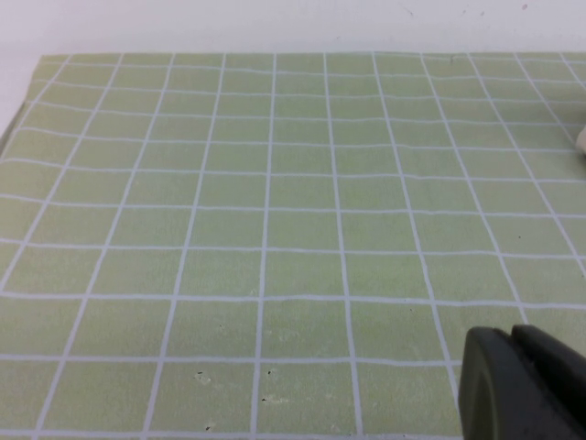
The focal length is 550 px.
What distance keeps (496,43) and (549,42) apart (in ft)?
0.19

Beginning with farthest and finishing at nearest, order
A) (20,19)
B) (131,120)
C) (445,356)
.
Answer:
(20,19) → (131,120) → (445,356)

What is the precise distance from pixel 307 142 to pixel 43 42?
32.2cm

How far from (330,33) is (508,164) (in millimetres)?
252

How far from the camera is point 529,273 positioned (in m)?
0.35

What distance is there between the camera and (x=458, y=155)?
448 millimetres

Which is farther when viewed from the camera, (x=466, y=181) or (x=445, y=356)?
(x=466, y=181)

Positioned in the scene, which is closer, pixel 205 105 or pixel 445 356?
pixel 445 356

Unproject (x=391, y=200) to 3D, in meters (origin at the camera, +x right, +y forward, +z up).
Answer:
(0.074, 0.402, 0.020)

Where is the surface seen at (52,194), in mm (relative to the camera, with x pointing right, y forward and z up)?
(-170, 401, 23)

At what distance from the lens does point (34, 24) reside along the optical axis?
57.0 cm

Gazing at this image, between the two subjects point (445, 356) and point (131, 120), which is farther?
point (131, 120)

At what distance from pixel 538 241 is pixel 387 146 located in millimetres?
143

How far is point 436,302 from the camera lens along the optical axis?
32.8 centimetres

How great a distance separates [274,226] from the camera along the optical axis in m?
0.38

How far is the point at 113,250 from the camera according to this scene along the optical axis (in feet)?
1.17

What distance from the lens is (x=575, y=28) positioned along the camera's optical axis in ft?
1.96

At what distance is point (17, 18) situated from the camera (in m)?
0.57

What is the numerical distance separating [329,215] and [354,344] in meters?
0.11

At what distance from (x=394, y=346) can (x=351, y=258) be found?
0.232 feet

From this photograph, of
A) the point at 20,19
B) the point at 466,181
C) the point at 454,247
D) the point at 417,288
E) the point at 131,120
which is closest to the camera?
the point at 417,288

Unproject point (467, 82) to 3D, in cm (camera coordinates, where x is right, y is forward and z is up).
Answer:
(17.5, 54.6, 14.3)

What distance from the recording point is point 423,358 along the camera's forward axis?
298mm
